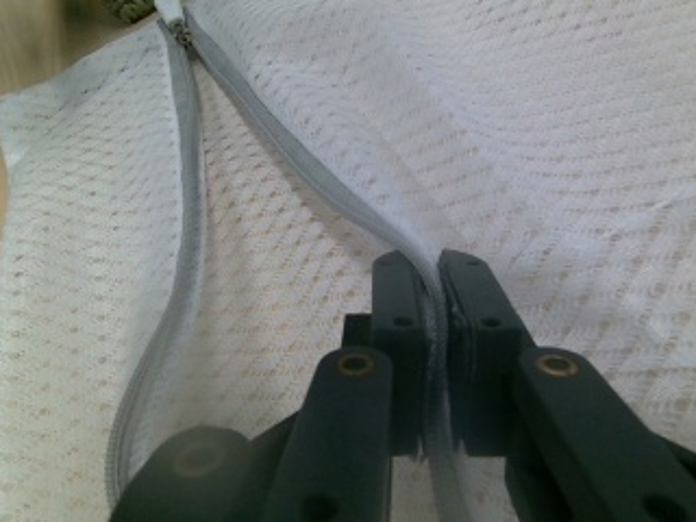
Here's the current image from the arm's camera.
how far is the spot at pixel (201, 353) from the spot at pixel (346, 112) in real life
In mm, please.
Just about 85 millimeters.
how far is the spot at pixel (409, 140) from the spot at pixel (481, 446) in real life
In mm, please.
Just about 94 millimeters.
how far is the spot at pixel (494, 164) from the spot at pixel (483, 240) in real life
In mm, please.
Just about 24 millimeters.
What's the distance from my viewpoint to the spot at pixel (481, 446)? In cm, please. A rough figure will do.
It's roughly 8 centimeters from the lens.
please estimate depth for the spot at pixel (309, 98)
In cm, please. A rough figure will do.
16 centimeters, roughly.
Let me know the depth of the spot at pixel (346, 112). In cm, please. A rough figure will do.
Estimated at 15 centimeters.
